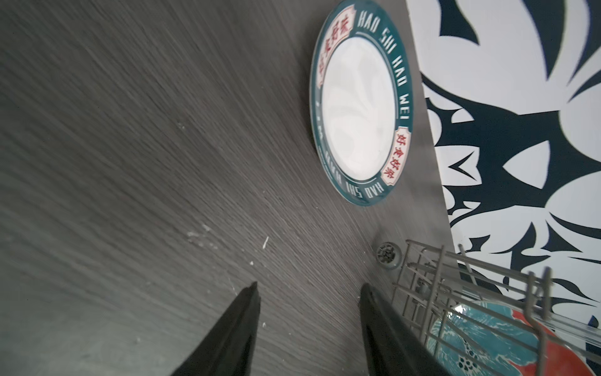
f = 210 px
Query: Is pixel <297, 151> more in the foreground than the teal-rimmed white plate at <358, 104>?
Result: yes
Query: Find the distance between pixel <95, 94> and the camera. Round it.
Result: 10 centimetres
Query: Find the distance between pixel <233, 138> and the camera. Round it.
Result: 15 centimetres
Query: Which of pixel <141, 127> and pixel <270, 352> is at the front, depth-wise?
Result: pixel <141, 127>
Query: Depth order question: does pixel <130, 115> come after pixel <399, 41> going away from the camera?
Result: no
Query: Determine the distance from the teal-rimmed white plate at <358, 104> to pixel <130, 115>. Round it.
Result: 20 centimetres
